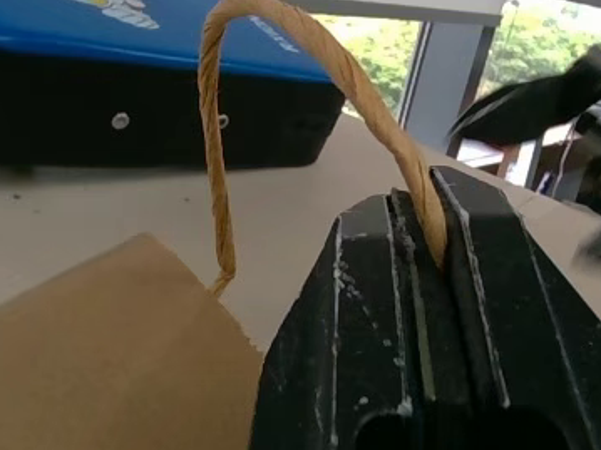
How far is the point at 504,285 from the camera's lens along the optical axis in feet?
0.214

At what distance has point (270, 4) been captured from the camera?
9.3cm

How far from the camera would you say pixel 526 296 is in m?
0.064

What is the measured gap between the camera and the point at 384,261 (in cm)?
7.0

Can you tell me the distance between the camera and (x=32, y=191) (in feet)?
1.612

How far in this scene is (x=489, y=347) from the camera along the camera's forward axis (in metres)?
0.061

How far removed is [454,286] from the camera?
2.72 inches

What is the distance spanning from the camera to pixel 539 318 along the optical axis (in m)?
0.063

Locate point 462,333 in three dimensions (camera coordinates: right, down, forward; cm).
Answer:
(1.6, 1.1, 6.5)

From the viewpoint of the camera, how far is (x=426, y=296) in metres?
0.069

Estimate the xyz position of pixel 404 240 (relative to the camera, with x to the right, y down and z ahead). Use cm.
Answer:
(1.2, 0.2, 7.5)
